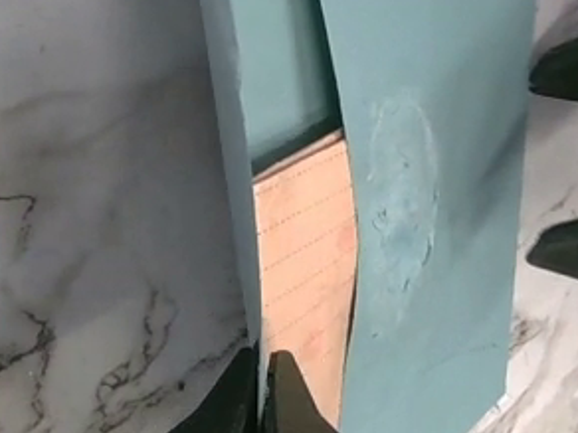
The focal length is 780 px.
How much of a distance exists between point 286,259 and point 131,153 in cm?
3.7

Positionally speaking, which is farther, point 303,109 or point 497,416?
point 497,416

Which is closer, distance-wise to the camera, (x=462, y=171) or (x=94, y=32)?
(x=94, y=32)

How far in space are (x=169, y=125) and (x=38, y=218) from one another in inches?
1.20

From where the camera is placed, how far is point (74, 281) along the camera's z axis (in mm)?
152

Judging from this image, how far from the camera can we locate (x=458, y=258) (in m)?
0.219

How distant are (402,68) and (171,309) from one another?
0.075 m

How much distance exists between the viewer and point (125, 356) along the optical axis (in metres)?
0.167

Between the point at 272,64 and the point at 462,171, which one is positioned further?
the point at 462,171

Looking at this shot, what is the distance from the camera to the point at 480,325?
244 millimetres

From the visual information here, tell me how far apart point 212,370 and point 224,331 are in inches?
0.42

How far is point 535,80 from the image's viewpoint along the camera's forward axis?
215mm

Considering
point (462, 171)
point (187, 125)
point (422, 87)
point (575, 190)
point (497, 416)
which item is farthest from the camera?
point (497, 416)

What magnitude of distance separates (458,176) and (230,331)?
0.073m

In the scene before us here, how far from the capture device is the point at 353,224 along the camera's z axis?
0.176 meters

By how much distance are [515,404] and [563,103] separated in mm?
118

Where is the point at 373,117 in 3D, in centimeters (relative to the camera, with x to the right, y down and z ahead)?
(1.9, -2.2, 17.3)

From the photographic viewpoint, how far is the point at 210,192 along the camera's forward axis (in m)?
0.165

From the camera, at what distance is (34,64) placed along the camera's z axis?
13.3 cm

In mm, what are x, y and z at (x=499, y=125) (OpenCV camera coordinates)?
(58, -25, 214)

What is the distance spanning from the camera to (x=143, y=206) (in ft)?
0.512

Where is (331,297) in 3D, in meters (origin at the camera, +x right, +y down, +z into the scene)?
(0.010, 0.019, 0.175)

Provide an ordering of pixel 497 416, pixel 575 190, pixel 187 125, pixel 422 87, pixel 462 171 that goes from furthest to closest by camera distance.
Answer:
pixel 497 416
pixel 575 190
pixel 462 171
pixel 422 87
pixel 187 125
